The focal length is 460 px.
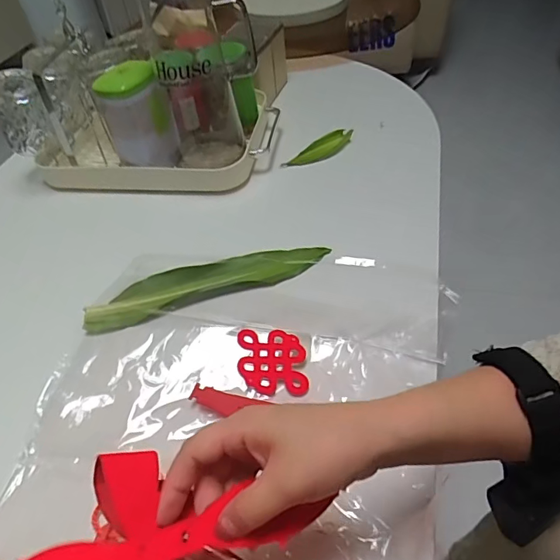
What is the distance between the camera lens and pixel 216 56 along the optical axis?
0.59m

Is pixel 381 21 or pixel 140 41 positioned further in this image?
pixel 381 21

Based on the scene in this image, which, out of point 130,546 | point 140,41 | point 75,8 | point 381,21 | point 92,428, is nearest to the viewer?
point 130,546

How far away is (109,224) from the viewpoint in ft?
2.45

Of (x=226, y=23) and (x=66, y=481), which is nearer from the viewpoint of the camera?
(x=66, y=481)

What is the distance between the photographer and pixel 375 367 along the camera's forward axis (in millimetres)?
441

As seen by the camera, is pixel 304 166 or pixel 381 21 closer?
pixel 304 166

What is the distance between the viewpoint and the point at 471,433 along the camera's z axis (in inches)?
10.29

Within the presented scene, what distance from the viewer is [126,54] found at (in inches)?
24.06

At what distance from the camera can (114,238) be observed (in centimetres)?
76.6

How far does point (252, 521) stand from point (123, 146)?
52.6 cm

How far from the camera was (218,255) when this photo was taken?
0.79 m

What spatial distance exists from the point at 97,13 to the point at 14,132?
1.43 m

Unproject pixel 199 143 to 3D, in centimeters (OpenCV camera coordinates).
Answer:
(-12.0, -20.3, 68.8)

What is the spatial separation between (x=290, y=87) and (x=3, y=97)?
37.8 centimetres

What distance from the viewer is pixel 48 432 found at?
0.42 meters

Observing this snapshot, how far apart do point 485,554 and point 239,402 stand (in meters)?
0.26

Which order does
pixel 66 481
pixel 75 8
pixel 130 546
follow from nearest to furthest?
pixel 130 546, pixel 66 481, pixel 75 8

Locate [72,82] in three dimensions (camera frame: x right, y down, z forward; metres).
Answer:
(-0.288, -0.274, 0.643)

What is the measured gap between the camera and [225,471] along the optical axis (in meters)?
0.28

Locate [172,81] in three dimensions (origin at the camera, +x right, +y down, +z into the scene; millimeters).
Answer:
(-127, -233, 545)

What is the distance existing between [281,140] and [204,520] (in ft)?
2.05

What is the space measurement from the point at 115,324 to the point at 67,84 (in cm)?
37.1
